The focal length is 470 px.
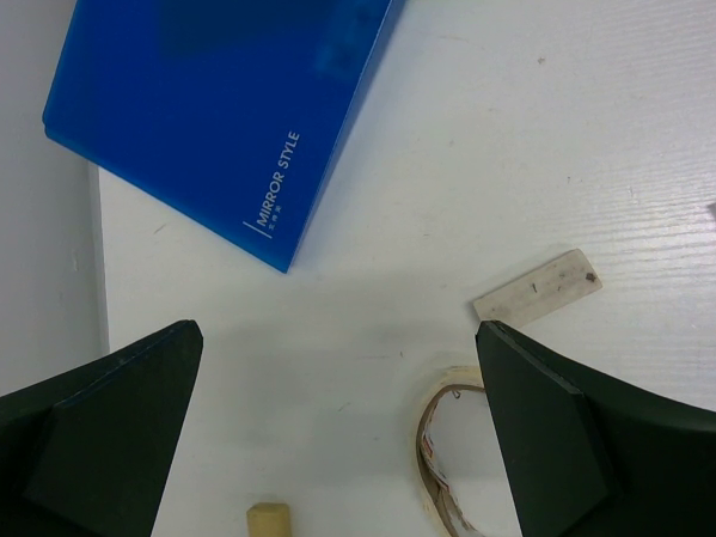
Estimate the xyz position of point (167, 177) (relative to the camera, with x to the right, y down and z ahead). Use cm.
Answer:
(-11.7, -5.6, 28.8)

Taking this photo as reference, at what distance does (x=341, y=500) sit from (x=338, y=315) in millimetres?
102

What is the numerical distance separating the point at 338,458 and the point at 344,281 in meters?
0.10

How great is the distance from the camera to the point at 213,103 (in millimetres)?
274

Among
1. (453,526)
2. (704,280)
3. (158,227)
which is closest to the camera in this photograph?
(704,280)

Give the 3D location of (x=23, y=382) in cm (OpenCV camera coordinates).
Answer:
(-25.5, 8.7, 34.9)

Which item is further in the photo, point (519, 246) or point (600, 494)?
point (519, 246)

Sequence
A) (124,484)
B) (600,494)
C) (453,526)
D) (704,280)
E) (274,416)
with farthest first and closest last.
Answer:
(274,416), (453,526), (704,280), (124,484), (600,494)

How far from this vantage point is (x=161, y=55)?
29.3cm

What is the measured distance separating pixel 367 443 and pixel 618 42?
0.23 meters

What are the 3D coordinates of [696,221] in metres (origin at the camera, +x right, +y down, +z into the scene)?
(0.144, -0.020, 0.198)

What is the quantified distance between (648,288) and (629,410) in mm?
155

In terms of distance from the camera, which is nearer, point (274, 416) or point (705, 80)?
point (705, 80)

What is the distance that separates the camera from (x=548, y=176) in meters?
0.22

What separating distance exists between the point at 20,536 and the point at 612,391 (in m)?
0.10

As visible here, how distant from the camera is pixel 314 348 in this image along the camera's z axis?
259 mm

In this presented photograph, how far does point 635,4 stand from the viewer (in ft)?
0.68

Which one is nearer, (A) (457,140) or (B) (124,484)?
(B) (124,484)

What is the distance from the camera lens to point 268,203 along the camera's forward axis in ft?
0.82

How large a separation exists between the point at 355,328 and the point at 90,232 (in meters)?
0.29

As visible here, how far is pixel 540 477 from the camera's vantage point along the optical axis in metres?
0.10

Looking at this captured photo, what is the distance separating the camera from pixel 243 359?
0.900 feet

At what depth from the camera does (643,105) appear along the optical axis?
0.674 ft
